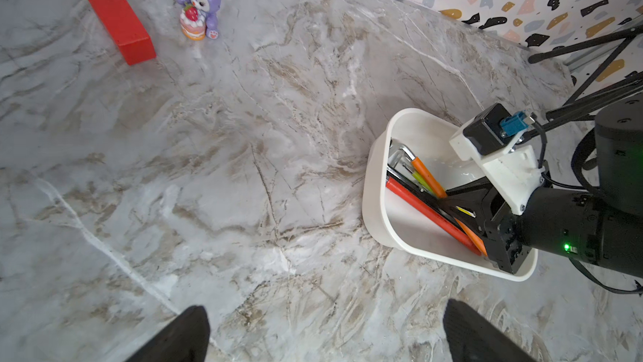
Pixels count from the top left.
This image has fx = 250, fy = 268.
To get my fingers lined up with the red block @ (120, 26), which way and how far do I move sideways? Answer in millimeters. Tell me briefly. 194 mm left, more or less.
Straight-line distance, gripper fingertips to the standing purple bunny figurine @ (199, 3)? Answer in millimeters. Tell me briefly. My estimate: 303 mm.
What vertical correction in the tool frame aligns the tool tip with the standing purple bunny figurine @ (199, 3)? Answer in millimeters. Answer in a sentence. Move 122 mm up.
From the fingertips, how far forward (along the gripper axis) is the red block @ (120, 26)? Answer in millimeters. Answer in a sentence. The red block @ (120, 26) is 205 mm ahead.
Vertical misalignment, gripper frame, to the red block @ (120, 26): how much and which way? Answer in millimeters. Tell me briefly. About 101 mm up.
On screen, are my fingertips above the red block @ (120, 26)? No.
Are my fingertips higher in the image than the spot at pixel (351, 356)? Yes.
